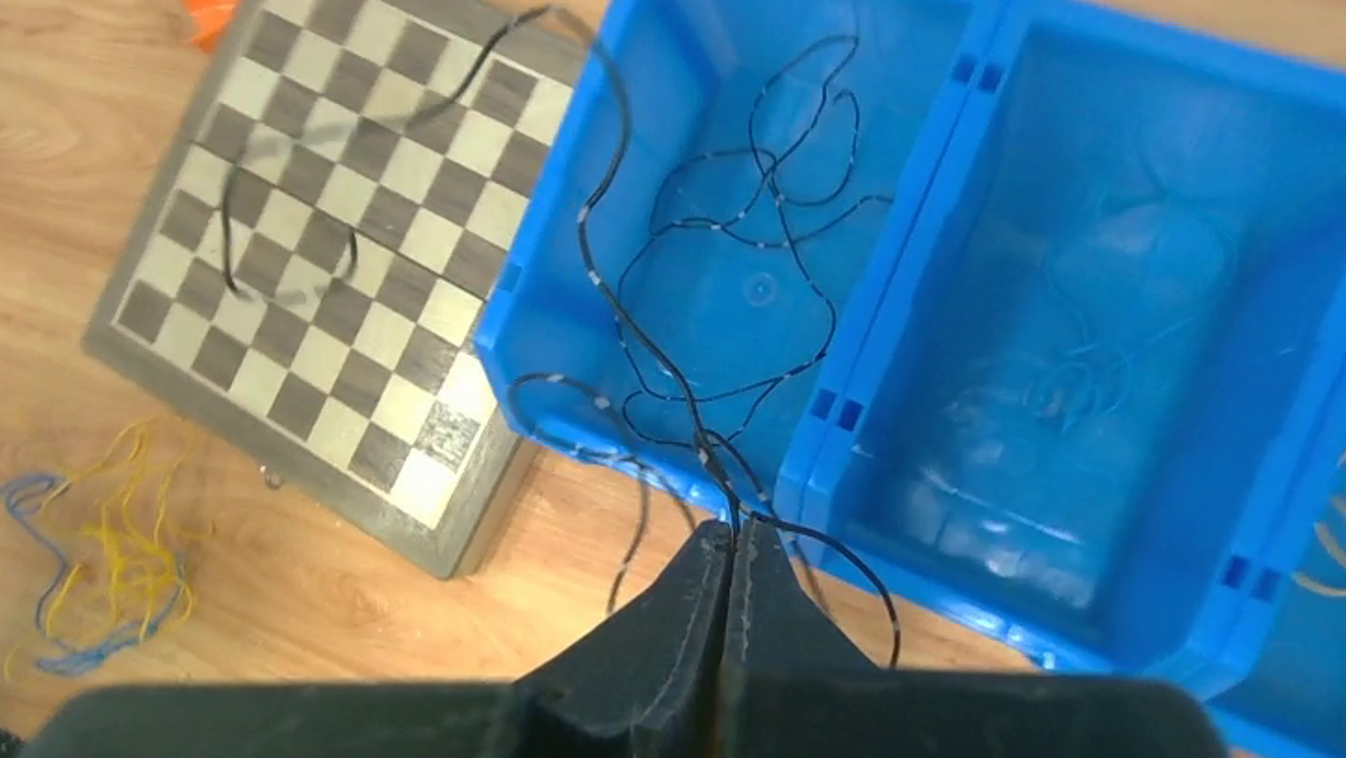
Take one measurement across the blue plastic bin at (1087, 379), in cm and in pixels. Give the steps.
True span ~ 15.0 cm
Opposite edges: (902, 259), (1319, 411)
Span in the image = sqrt((1319 - 902)**2 + (411 - 259)**2) = 444 px
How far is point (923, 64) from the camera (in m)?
0.377
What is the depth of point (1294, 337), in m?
0.289
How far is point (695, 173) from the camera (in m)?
0.424
